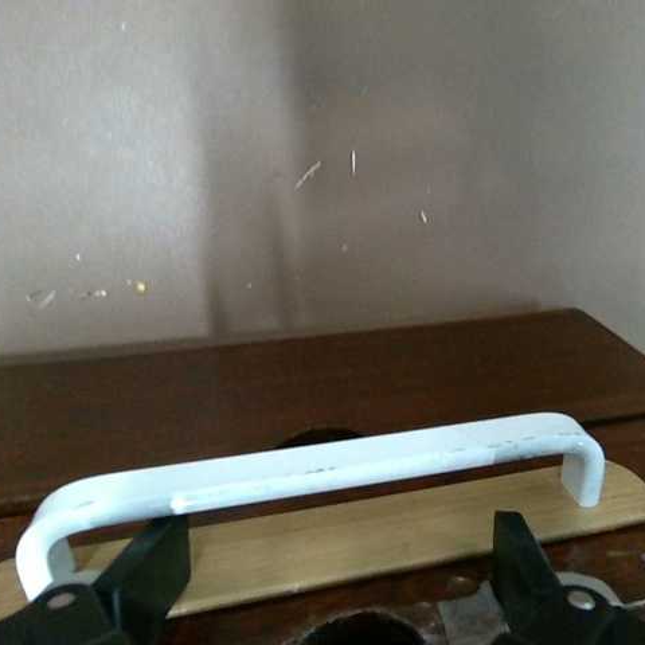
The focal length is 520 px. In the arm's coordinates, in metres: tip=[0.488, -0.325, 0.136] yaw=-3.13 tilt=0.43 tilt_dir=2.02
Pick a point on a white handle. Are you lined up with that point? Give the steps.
White handle: at (105, 500)
Where the gripper would land: (341, 525)
Gap right in the picture ≈ -0.061 m
Gap up in the picture ≈ 0.032 m
Picture right, in the arm's axes = (cos(yaw), sin(yaw)) = (cos(-3.13), sin(-3.13)) = (-1.000, -0.012)
Picture up, in the arm's axes = (-sin(yaw), cos(yaw)) = (0.012, -1.000)
Move = gap right · picture right + gap up · picture up = -0.061 · (-1.000, -0.012) + 0.032 · (0.012, -1.000) = (0.061, -0.031) m
New position = tip + move = (0.488, -0.325) + (0.061, -0.031) = (0.549, -0.356) m
Distance to move = √(0.061² + (-0.031)²) = 0.068 m
Lined up (within 0.02 m)? 0.068 ≥ 0.02, so no
